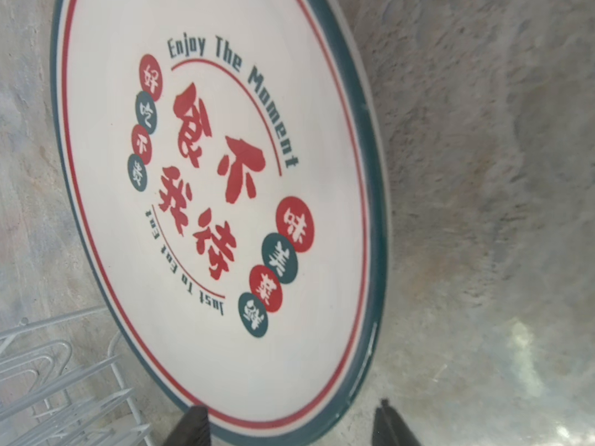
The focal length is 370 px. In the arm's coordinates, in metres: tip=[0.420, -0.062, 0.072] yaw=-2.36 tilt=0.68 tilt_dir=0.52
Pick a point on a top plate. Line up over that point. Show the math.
Top plate: at (214, 117)
Going straight down, the gripper lands at: (348, 359)
Error right in the picture ≈ -0.070 m
Error up in the picture ≈ 0.067 m
Picture right, in the arm's axes = (cos(yaw), sin(yaw)) = (cos(-2.36), sin(-2.36)) = (-0.710, -0.704)
Picture up, in the arm's axes = (-sin(yaw), cos(yaw)) = (0.704, -0.710)
Move = error right * picture right + error up * picture up = -0.070 * (-0.710, -0.704) + 0.067 * (0.704, -0.710) = (0.097, 0.002) m
Target = tip + move = (0.420, -0.062) + (0.097, 0.002) = (0.517, -0.060) m
Distance to move = sqrt(0.097^2 + 0.002^2) = 0.097 m
Lined up to begin with (within 0.02 m)? 0.097 >= 0.02, so no
